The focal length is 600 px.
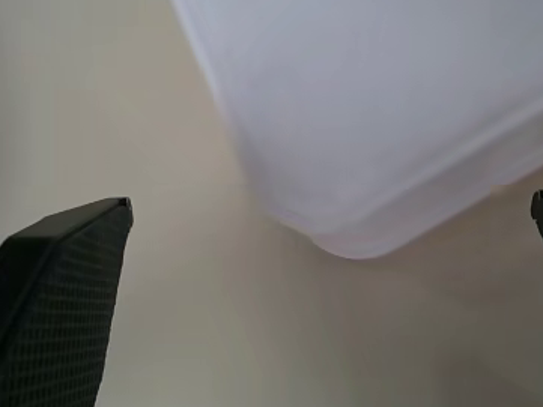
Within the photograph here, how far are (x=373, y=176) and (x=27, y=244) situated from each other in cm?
5.8

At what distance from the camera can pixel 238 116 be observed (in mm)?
122

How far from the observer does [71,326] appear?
0.074m

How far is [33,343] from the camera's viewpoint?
6.5 centimetres

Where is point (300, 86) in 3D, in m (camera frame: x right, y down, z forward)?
(0.006, -0.024, 0.118)

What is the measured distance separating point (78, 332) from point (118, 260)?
0.021m

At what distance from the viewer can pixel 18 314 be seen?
0.063 meters

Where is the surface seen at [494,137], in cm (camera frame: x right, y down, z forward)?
(3.9, -1.2, 10.2)

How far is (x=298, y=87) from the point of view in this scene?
0.118 meters

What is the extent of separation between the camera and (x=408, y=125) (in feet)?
0.347

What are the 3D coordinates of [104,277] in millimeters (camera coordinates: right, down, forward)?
(-24, 10, 87)

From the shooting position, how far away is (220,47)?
0.425ft

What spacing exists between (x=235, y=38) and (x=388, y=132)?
43 millimetres

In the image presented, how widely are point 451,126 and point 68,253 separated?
0.066 meters

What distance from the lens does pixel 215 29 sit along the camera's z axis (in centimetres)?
13.2

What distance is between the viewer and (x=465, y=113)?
102 millimetres
